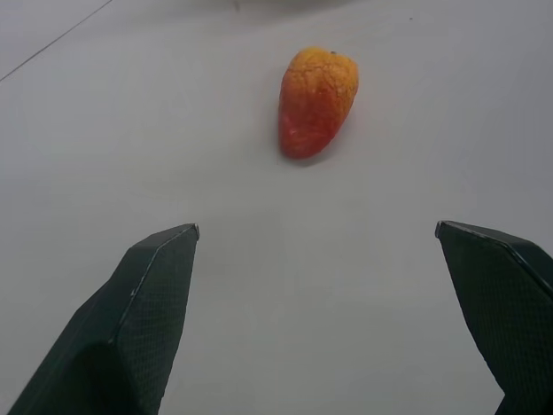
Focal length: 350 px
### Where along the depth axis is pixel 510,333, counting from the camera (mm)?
69

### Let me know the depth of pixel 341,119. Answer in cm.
20.7

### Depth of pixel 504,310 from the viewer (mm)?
71

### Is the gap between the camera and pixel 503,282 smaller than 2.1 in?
no

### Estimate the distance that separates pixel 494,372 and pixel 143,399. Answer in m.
0.072

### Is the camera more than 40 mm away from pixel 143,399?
yes

